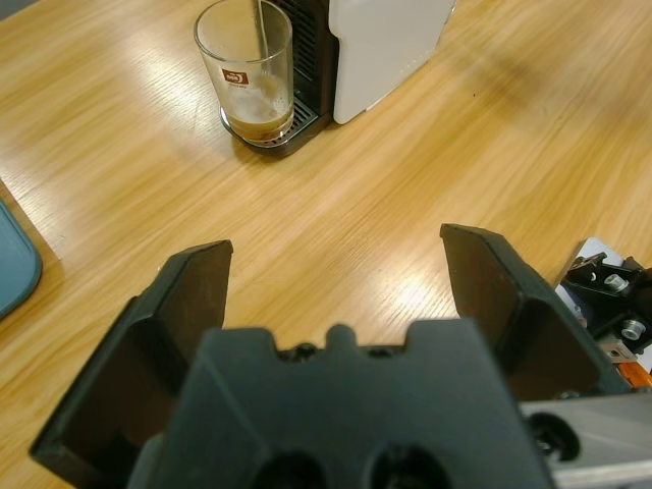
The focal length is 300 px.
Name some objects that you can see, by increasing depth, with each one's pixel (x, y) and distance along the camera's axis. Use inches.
white coffee machine: [348, 55]; 10.0 in
blue tray: [20, 264]; 10.0 in
clear glass cup: [246, 48]; 10.8 in

